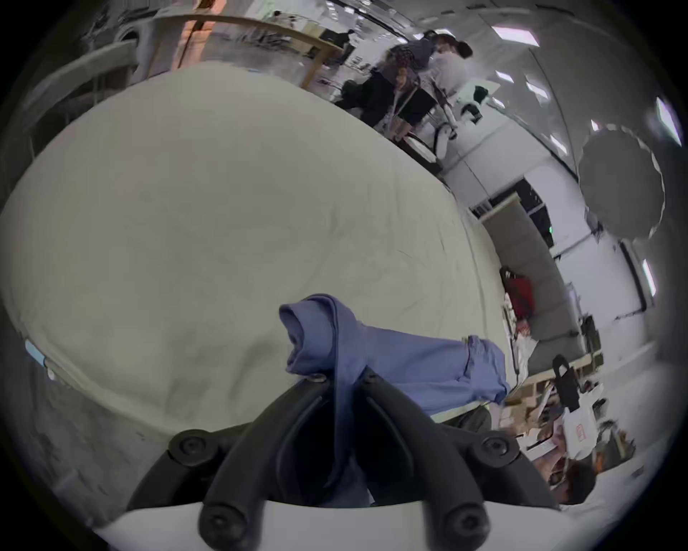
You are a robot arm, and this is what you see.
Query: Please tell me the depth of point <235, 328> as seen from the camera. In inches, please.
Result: It's roughly 7.7 inches from the lens.
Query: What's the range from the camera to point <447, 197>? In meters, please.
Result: I'd estimate 0.972 meters.
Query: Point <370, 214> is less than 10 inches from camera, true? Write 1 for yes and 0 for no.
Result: 0
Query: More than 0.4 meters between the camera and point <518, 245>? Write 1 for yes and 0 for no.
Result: 1
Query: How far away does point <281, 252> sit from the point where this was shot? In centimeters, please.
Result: Roughly 26.9 centimeters from the viewpoint.
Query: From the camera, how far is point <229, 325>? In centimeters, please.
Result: Estimated at 19.4 centimeters.
